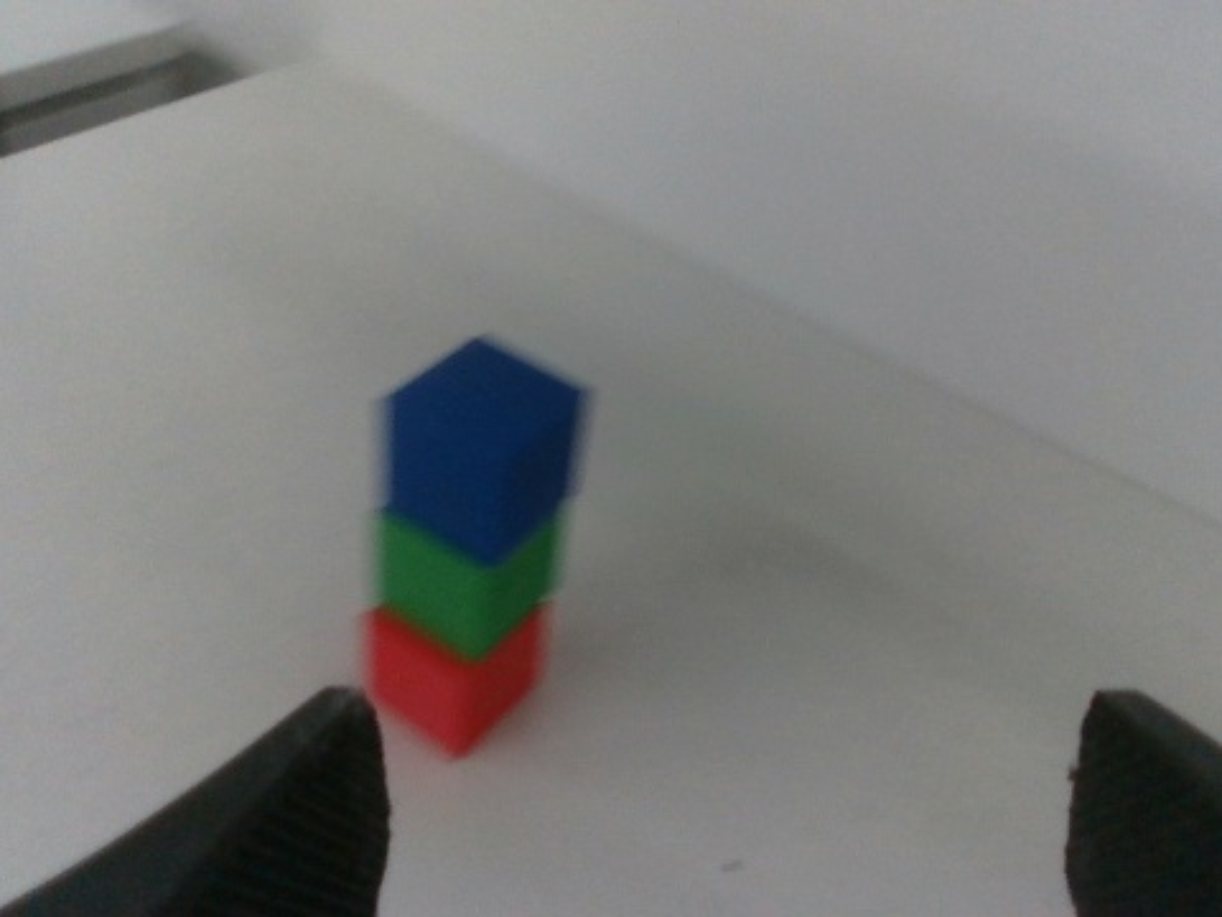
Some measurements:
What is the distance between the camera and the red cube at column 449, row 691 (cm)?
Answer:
42.5 cm
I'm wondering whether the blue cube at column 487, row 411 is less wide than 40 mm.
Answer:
no
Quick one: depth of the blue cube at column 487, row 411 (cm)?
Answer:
37.9 cm
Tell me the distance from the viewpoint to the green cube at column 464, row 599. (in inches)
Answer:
15.7 in
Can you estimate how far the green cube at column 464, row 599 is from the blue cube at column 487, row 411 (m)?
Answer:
0.068 m
